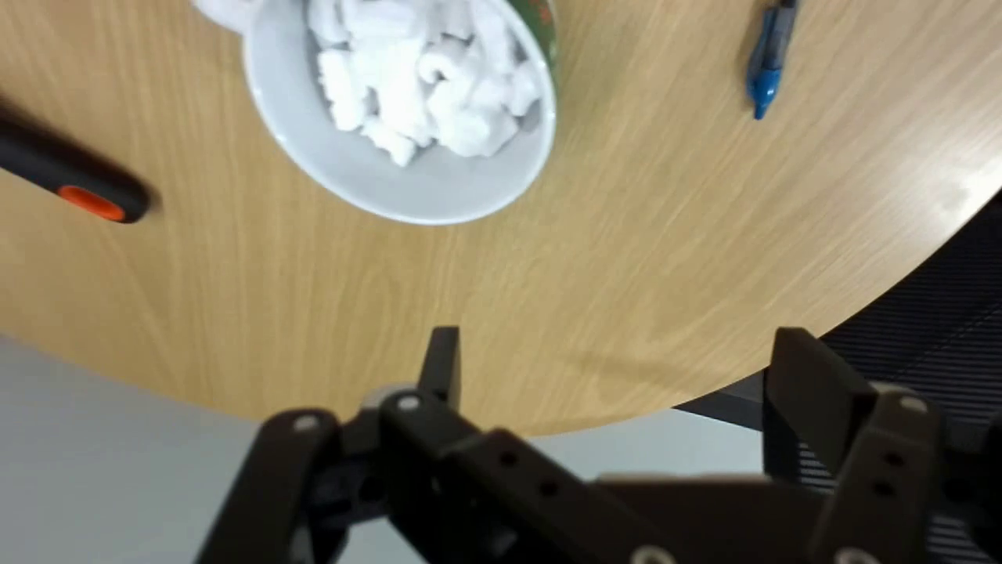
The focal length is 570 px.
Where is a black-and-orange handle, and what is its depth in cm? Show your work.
Position in the image: (71, 174)
Opposite edges: (57, 194), (80, 149)
Apparent size = sqrt((80 - 57)^2 + (194 - 149)^2) = 51 px
True size: about 3.2 cm
Depth = focal length * true size / apparent size = 570 * 3.2 / 51 = 35.8 cm
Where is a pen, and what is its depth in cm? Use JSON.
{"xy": [771, 63], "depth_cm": 26.9}
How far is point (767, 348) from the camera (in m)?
0.438
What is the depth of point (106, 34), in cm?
31.7
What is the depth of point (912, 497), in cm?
8.3
